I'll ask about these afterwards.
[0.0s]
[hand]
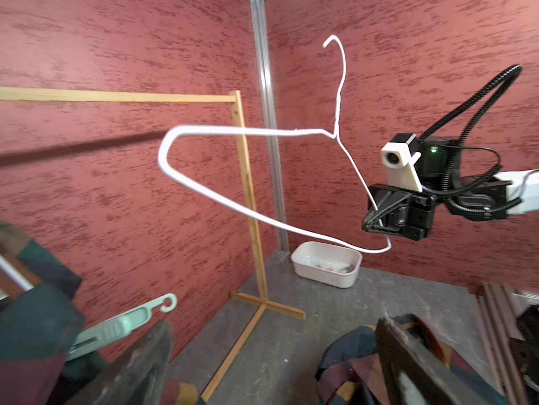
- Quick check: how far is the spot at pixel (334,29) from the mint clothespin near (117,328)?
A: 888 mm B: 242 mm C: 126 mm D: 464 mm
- A
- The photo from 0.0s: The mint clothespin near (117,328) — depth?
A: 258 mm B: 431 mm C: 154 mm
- C
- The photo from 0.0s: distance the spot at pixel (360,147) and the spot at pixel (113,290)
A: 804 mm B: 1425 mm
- A
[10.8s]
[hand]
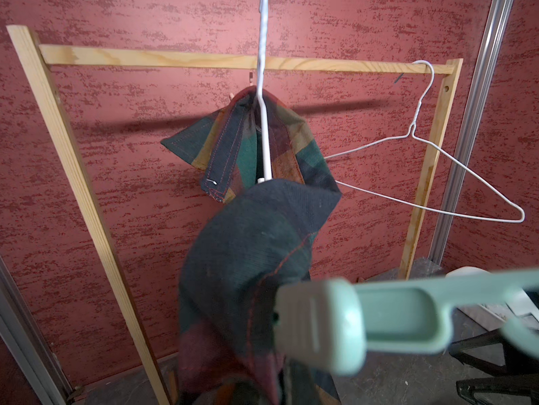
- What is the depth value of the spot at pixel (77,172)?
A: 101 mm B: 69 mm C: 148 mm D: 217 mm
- D
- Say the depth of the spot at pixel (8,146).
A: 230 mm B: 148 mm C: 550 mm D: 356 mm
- D
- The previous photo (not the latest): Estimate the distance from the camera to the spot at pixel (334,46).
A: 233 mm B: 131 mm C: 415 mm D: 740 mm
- D
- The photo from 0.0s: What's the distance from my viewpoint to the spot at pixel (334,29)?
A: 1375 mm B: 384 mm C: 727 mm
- C
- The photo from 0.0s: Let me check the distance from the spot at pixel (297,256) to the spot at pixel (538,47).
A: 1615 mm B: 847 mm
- B
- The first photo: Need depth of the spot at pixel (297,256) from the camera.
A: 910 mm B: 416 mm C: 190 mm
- A
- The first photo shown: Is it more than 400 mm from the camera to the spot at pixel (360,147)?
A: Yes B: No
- A
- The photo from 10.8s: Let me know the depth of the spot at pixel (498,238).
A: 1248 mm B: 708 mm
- B
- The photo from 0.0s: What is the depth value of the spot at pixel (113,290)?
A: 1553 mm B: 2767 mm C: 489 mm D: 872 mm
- C
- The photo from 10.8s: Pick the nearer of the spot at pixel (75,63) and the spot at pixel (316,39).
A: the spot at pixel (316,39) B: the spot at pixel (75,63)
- B
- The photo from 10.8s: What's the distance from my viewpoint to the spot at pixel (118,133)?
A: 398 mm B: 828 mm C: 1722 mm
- A
